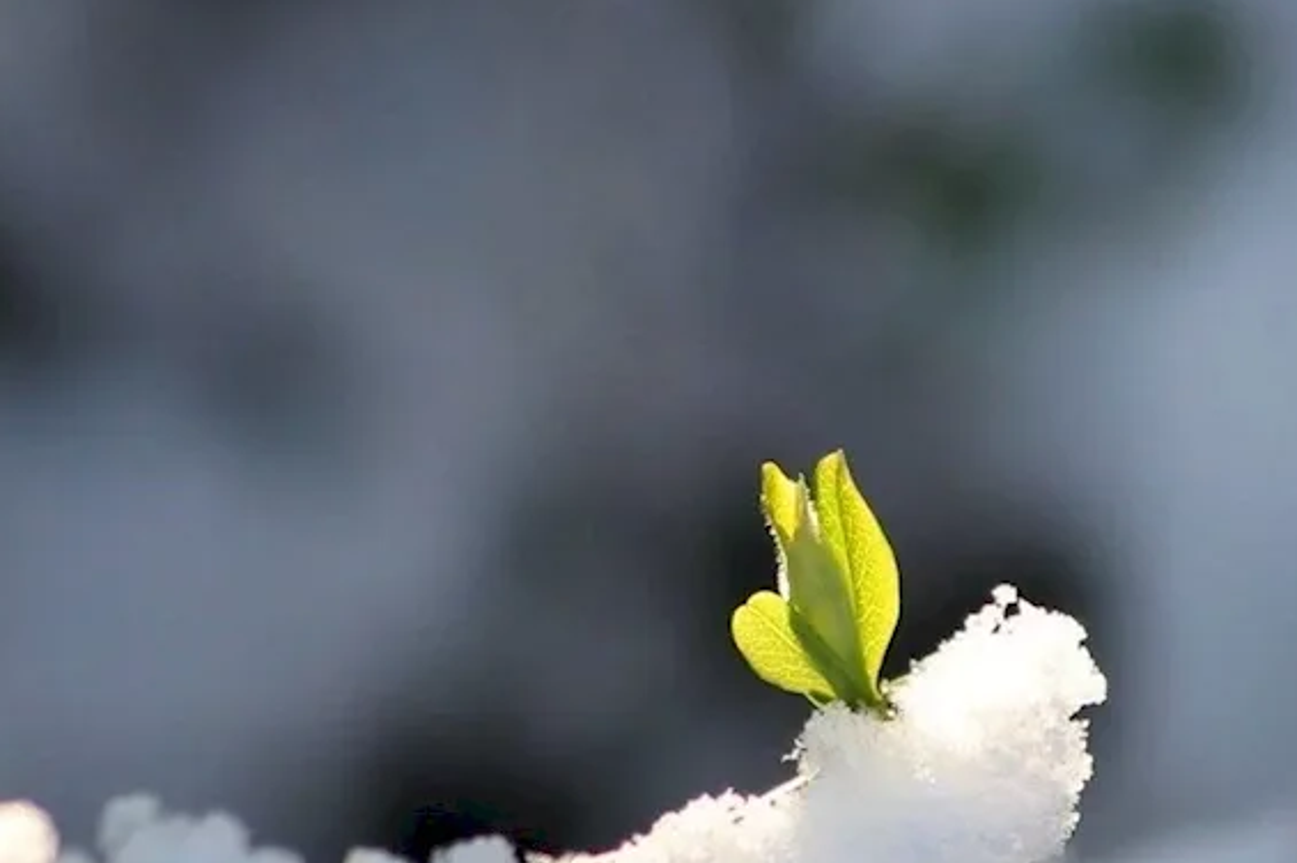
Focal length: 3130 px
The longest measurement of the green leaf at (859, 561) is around 1.7 cm.
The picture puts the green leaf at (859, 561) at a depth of 22.3 cm.
